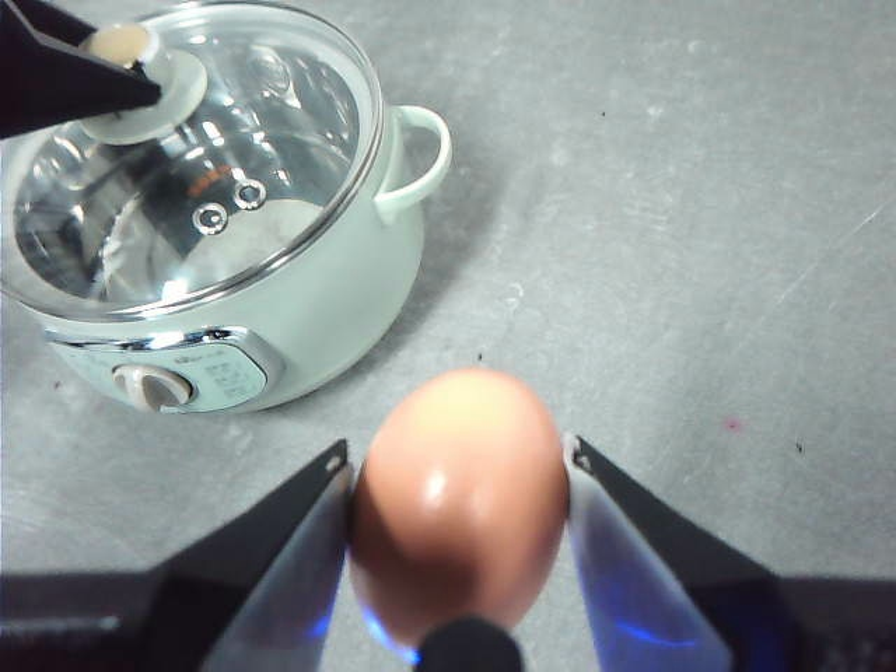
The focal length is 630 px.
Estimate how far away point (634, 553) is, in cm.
9.1
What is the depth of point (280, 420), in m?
0.417
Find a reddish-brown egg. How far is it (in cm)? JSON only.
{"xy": [459, 506], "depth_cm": 10.5}
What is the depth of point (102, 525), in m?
0.395
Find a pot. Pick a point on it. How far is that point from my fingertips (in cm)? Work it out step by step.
Where the fingertips would meet: at (458, 455), depth ≈ 13.4 cm
Pot: at (324, 308), depth ≈ 34.7 cm
Ahead = object depth - fingertip depth = 34.7 - 13.4 = 21.3 cm
Right of the fingertips ≈ -7.4 cm
Down from the fingertips ≈ -4.0 cm
Straight-line distance = sqrt(ahead^2 + right^2 + down^2) = sqrt(21.3^2 + (-7.4)^2 + (-4.0)^2) = 22.9 cm
